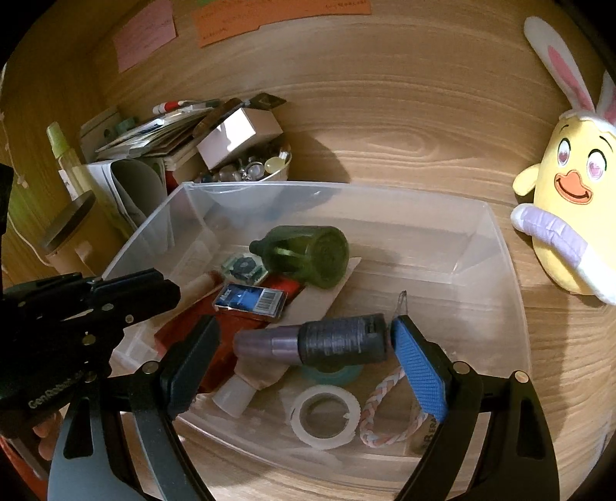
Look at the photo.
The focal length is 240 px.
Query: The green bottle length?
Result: I'd put the green bottle at 7cm.
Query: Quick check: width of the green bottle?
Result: Around 4cm across.
